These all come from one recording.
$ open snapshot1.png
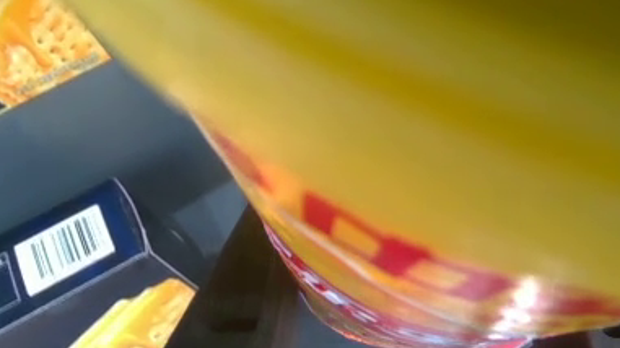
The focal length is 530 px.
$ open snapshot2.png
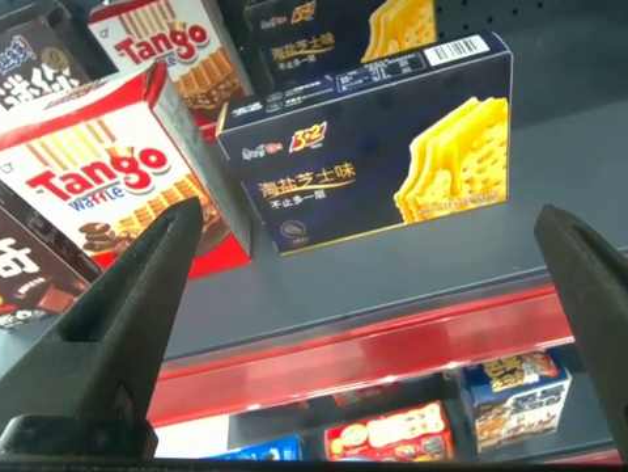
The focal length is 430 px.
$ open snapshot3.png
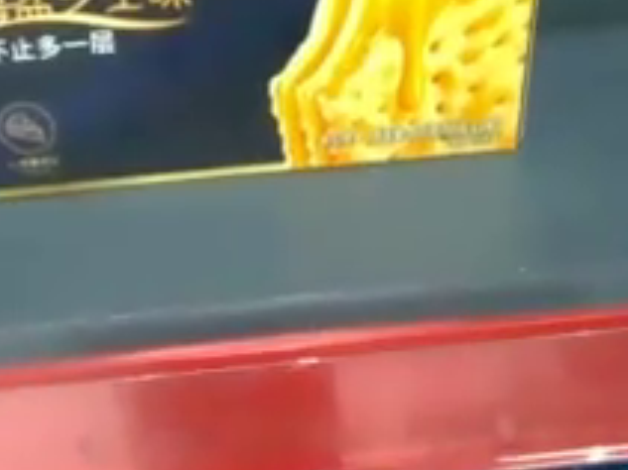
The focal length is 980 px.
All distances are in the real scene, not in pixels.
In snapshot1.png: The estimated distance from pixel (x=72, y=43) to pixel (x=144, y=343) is 18.8 centimeters.
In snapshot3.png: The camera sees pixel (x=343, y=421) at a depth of 24.2 centimeters.
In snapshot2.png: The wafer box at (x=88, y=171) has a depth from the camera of 23.3 centimeters.
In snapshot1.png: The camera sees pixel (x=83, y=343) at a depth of 20.3 centimeters.
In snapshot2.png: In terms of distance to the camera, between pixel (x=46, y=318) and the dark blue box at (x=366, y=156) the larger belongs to pixel (x=46, y=318).
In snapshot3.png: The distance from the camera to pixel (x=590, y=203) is 27.4 centimeters.
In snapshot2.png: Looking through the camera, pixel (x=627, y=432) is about 8.1 centimeters away.
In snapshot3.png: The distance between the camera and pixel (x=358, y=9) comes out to 26.3 centimeters.
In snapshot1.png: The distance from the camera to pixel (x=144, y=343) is 23.0 centimeters.
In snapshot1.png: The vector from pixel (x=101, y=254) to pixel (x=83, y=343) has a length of 4.7 centimeters.
